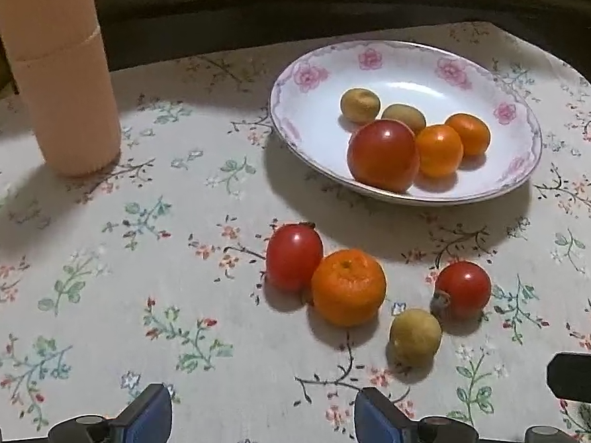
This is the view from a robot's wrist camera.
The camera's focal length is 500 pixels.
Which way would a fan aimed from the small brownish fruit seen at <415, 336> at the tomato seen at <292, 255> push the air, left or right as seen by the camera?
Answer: left
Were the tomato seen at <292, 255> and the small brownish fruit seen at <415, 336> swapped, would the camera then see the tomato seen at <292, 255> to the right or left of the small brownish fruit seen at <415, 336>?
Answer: right
